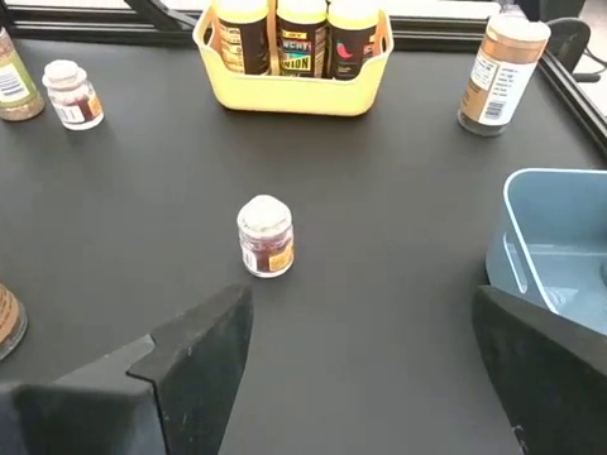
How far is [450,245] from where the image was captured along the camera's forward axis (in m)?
0.348

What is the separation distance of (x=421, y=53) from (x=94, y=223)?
1.535ft

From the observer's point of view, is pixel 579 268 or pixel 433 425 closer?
pixel 433 425

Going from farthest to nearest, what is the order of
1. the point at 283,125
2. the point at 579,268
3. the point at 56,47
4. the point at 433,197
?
the point at 56,47 > the point at 283,125 > the point at 433,197 > the point at 579,268

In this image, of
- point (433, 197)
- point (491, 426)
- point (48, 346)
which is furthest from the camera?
point (433, 197)

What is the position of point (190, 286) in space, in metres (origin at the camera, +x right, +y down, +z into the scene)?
(-0.086, 0.045, 0.320)

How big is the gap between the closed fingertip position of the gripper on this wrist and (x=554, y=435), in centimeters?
5.1

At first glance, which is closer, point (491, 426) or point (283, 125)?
point (491, 426)

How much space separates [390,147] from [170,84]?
275 millimetres

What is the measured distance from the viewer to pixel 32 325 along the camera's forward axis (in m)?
0.298

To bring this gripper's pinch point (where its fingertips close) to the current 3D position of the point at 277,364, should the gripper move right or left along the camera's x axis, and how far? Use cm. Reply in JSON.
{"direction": "left", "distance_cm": 3.5}

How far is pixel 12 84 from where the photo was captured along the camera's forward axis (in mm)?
422

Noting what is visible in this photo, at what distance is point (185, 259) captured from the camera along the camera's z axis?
13.21 inches

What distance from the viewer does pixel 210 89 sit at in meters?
0.494

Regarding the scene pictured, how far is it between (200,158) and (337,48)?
17.7 centimetres

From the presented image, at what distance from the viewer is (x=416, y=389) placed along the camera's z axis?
268mm

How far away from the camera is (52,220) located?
0.360 meters

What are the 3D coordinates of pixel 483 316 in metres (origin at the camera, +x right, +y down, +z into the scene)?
(0.044, 0.022, 0.097)

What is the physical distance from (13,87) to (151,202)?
0.200m

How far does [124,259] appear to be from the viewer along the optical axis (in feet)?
1.099

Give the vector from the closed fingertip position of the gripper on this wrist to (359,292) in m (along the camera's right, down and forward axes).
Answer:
(0.027, 0.032, 0.209)

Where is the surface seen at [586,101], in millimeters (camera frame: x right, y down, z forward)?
(346, -154, 476)

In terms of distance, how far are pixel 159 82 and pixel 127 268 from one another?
27.1 centimetres

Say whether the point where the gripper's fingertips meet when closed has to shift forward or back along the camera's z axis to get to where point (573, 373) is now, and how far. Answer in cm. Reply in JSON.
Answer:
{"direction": "back", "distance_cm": 4.2}

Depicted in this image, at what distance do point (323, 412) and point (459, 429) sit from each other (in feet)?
0.287

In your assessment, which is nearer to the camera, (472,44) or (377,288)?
(377,288)

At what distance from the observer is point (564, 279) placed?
322 millimetres
